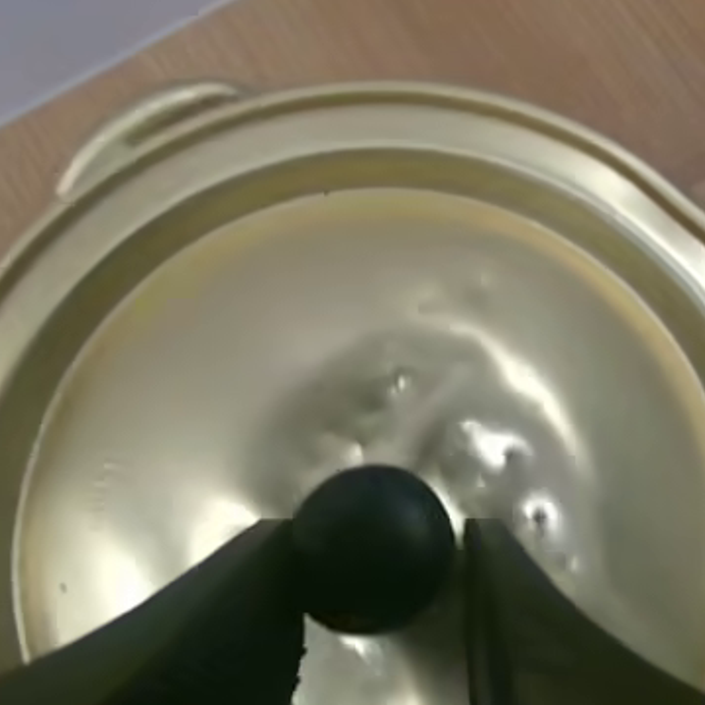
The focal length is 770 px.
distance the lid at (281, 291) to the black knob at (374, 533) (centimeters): 5.2
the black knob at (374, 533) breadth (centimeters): 2.5
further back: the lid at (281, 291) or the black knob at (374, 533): lid
